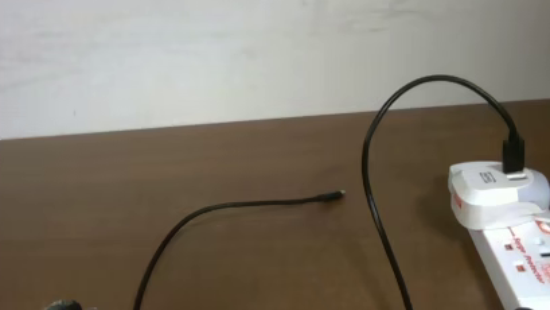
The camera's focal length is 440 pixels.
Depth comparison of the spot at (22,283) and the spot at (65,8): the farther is the spot at (65,8).
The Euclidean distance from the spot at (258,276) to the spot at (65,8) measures 45 centimeters.
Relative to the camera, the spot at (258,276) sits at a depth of 35 centimeters.
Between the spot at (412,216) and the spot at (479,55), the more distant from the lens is the spot at (479,55).
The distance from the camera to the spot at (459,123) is 56 centimeters.
